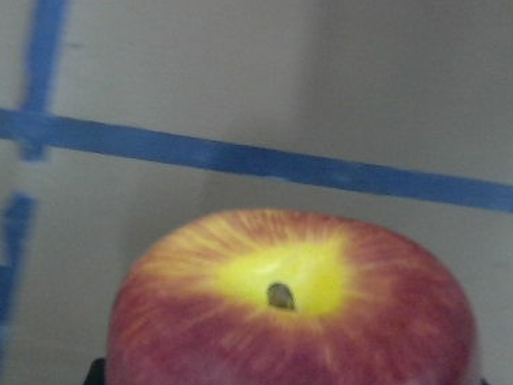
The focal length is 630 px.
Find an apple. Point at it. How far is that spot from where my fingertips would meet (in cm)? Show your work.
Where the fingertips would meet: at (276, 381), depth ≈ 16.0 cm
Apple: at (288, 343), depth ≈ 11.6 cm
Forward = object depth - fingertip depth = 11.6 - 16.0 = -4.4 cm
Right of the fingertips ≈ -0.1 cm
Down from the fingertips ≈ -2.3 cm
Straight-line distance = sqrt(forward^2 + right^2 + down^2) = sqrt((-4.4)^2 + (-0.1)^2 + (-2.3)^2) = 5.0 cm
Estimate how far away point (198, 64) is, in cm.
20.5
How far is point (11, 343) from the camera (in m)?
0.213
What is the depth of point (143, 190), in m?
0.210
